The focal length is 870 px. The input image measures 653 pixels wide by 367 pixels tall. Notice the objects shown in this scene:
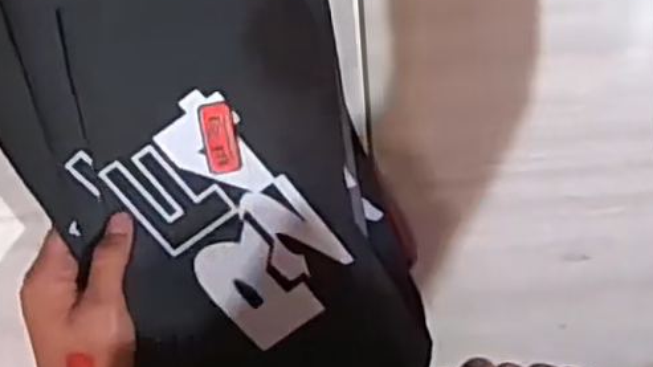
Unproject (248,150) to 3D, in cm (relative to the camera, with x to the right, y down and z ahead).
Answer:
(-4.8, -2.0, 53.0)

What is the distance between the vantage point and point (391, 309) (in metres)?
0.543

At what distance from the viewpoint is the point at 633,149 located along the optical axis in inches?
21.99

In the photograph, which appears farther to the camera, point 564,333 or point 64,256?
point 564,333

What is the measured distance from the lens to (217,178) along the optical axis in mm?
528

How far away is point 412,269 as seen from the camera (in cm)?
54.6

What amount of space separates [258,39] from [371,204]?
12.2cm

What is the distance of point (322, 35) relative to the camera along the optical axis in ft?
1.662

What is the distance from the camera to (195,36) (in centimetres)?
51.5

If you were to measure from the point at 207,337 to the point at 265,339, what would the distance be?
0.036 meters

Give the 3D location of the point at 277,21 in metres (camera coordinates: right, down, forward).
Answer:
(-0.029, -0.095, 0.512)

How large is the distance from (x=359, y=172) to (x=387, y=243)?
0.048 metres

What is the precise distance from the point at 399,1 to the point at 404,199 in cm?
12.0

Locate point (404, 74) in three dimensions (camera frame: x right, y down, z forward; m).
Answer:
(0.047, -0.066, 0.535)

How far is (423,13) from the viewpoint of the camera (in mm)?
529

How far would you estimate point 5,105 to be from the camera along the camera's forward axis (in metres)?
0.485

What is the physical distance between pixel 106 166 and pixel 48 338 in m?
0.107

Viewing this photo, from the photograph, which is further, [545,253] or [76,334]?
[545,253]

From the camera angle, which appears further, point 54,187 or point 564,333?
point 564,333

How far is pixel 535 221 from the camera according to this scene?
1.842ft

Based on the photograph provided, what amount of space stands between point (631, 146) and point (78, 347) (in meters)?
0.356
